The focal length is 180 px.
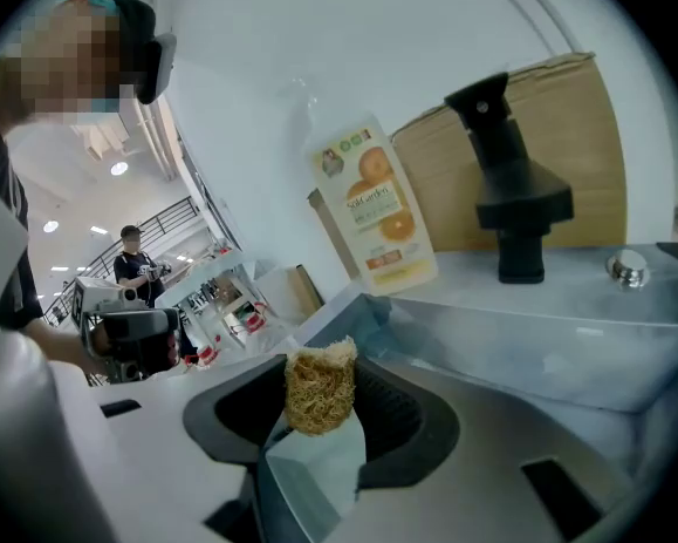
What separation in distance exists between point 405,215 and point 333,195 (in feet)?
0.273

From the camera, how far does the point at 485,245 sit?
0.217 m

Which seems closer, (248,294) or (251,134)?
(251,134)

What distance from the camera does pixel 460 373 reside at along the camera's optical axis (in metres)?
0.205

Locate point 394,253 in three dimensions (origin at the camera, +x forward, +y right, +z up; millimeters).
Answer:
(203, 65, 21)

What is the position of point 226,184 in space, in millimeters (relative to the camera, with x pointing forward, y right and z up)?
(1086, -826, 652)

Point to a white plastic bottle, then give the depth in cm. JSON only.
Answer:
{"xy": [372, 206], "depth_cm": 18.6}

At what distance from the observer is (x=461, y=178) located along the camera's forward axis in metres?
0.201

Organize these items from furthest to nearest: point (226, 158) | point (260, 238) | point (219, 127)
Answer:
1. point (260, 238)
2. point (226, 158)
3. point (219, 127)

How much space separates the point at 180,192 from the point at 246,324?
26.300 ft

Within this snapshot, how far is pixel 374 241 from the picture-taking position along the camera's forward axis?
0.202m

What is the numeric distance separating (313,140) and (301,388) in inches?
8.95

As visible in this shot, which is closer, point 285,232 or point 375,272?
point 375,272

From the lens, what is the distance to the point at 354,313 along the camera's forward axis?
0.268m

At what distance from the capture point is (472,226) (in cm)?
22.3

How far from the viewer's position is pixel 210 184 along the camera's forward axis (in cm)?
148.6

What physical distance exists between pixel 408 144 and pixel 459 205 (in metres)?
0.118

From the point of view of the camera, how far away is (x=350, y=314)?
26.4 cm

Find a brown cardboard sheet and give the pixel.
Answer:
(573, 141)
